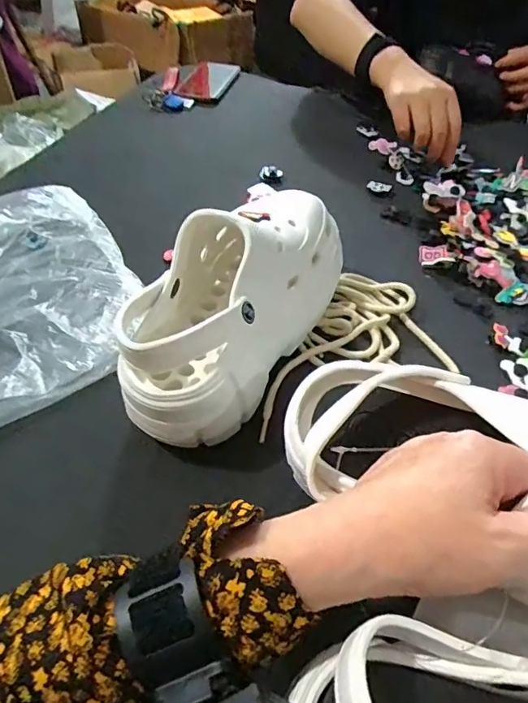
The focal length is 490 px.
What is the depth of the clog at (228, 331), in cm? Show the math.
Edges: (313, 194), (145, 434)
Actual span across the view ≈ 22.9 cm
Span in the image = √((313 - 145)² + (434 - 194)²) = 293 px
Distance from the camera = focal length · actual span / span in the image = 490 · 22.9 / 293 = 38.3 cm
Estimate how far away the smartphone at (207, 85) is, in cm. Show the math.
Edges: (173, 92), (240, 69)
Actual span across the view ≈ 11.6 cm
Span in the image = √((240 - 173)² + (92 - 69)²) = 71 px
Distance from the camera = focal length · actual span / span in the image = 490 · 11.6 / 71 = 80.1 cm
